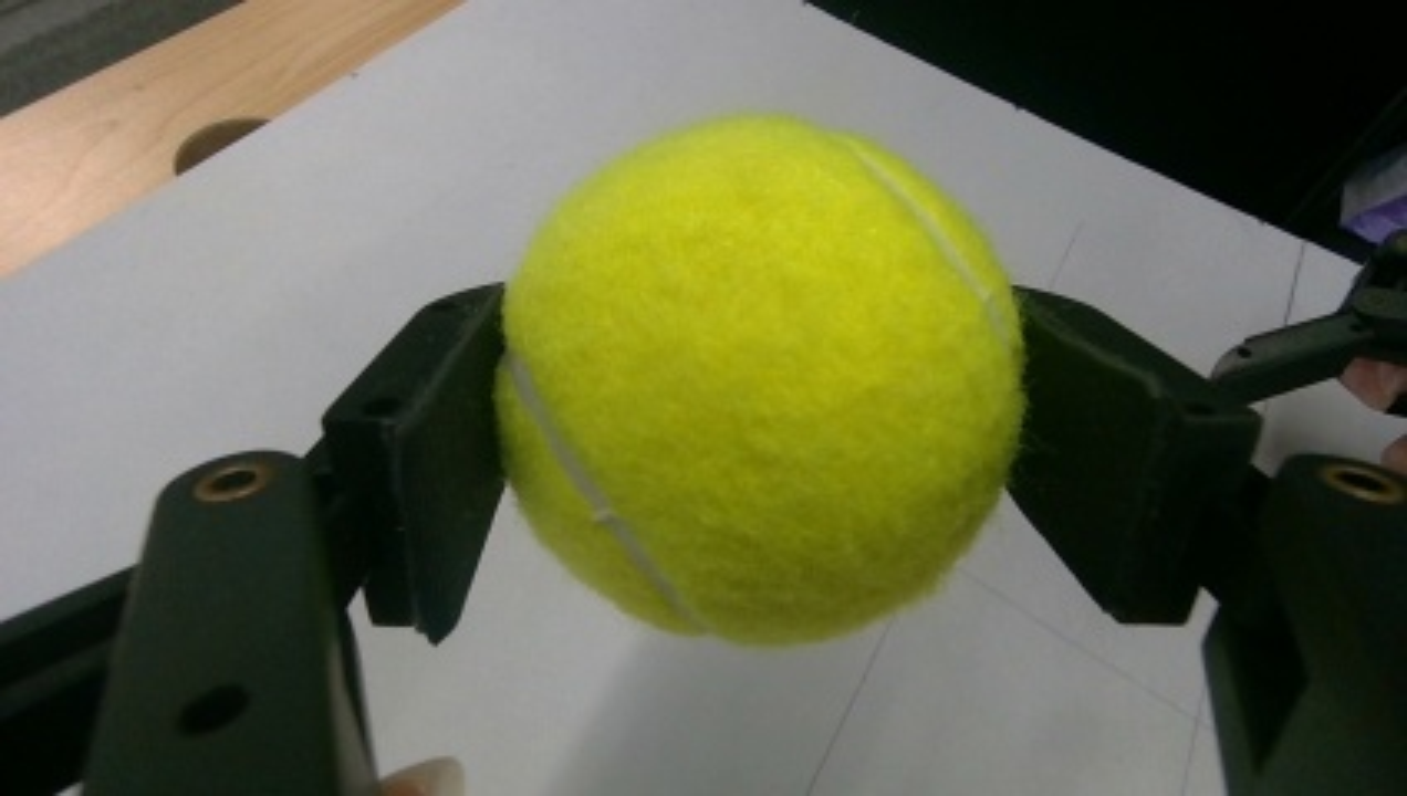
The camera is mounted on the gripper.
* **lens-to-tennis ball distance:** 8.1 centimetres
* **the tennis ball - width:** 6.9 centimetres
